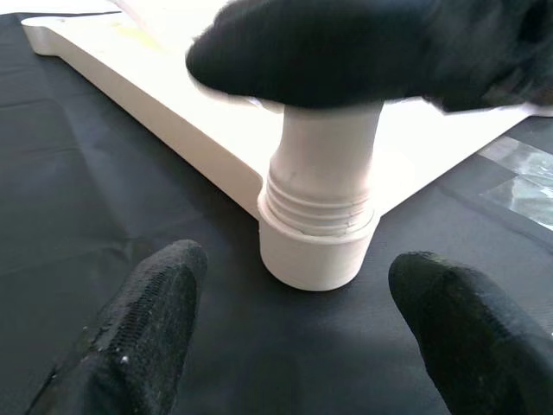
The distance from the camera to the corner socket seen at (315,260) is 0.131 m.
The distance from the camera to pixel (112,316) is 0.063 m.
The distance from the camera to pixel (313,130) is 0.102 m.
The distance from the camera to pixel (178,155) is 0.235 m.
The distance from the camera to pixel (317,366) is 0.128 m.
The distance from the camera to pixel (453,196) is 0.207 m.
